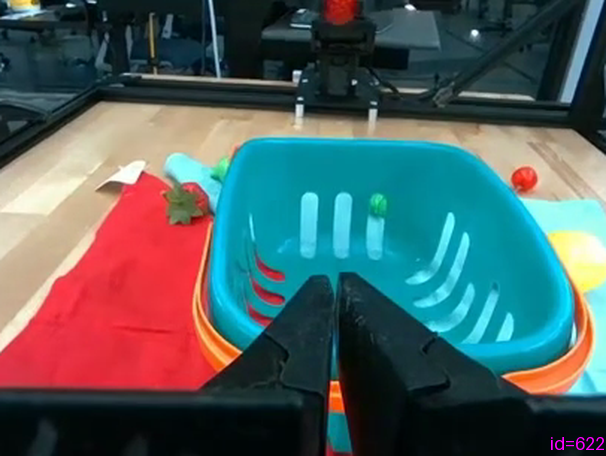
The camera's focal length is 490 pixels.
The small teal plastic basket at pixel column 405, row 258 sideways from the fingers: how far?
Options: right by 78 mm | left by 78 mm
right by 78 mm

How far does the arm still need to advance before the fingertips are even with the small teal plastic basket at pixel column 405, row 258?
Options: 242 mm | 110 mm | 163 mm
242 mm

